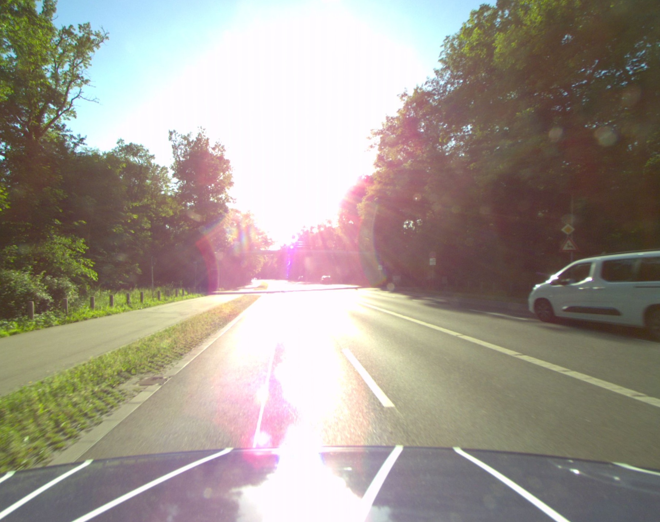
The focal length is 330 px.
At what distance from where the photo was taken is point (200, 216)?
43842 millimetres

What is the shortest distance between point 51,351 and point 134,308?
976 cm

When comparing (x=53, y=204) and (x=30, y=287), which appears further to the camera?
(x=53, y=204)

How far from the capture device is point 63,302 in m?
10.9

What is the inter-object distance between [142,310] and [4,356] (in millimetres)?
10404

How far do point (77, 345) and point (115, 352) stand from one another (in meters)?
1.55

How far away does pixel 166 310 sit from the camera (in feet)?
53.1

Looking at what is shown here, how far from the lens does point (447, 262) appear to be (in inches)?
1968

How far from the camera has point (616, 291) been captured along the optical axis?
812 cm

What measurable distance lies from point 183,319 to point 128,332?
10.8 ft

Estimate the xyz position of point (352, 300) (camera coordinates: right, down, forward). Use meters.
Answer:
(1.25, 2.57, 21.39)

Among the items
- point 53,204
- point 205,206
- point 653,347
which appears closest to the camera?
point 653,347

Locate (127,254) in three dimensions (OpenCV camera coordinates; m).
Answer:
(-15.29, -0.48, 22.99)

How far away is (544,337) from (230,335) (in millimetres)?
8118

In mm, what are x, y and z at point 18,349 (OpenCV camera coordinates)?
(-7739, 2166, 7114)

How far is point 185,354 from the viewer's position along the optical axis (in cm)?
707

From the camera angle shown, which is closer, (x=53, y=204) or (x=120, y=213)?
(x=53, y=204)

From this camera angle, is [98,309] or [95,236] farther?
[95,236]

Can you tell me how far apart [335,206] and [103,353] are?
200 feet

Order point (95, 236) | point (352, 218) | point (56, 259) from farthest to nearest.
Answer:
1. point (352, 218)
2. point (95, 236)
3. point (56, 259)

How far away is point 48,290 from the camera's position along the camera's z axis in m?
11.4

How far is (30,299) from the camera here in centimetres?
1003

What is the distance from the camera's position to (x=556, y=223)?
1308 inches
